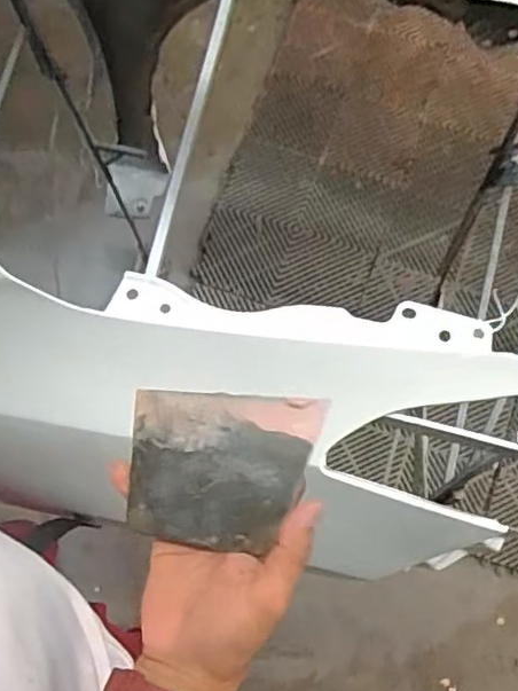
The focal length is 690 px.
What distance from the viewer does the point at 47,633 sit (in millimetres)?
444

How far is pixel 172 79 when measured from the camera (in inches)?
68.94

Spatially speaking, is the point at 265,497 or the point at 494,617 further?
the point at 494,617

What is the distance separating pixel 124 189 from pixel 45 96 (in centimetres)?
33.2

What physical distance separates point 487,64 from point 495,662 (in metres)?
1.384

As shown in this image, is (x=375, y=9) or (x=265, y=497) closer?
(x=265, y=497)

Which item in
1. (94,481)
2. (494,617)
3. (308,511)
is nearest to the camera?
(308,511)

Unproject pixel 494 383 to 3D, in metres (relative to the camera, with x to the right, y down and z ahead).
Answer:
(0.188, 0.033, 0.557)

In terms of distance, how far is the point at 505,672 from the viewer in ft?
4.509

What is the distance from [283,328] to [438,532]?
23.8 centimetres

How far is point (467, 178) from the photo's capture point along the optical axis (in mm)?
1741

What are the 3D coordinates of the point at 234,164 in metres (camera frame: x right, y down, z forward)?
(-0.058, -0.413, 1.772)

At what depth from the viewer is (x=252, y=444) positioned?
429 mm

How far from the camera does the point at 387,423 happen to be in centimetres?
58.4

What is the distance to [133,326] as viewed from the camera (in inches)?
22.52

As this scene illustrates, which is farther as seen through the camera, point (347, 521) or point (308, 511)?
point (347, 521)

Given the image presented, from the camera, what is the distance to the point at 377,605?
1.400 m

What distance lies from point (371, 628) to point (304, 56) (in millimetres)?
1397

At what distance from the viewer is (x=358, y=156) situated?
5.971 feet

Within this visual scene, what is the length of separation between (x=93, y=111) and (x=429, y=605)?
115.7 centimetres

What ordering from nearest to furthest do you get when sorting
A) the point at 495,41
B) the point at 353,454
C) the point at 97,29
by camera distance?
the point at 353,454
the point at 495,41
the point at 97,29

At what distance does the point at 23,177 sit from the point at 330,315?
55.53 inches

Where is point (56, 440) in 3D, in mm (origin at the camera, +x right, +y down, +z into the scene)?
(-187, 91, 636)
